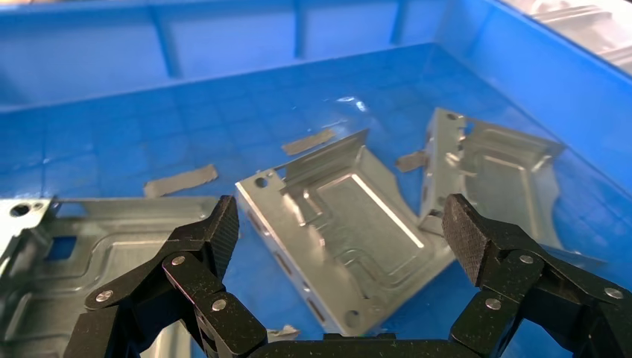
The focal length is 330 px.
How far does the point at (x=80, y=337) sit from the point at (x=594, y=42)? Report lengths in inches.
about 26.4 inches

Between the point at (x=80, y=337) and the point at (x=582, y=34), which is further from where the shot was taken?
the point at (x=582, y=34)

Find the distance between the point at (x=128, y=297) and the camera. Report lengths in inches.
about 3.6 inches

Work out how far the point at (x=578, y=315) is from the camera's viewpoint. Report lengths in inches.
about 3.7 inches

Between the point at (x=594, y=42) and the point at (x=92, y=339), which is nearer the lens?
the point at (x=92, y=339)

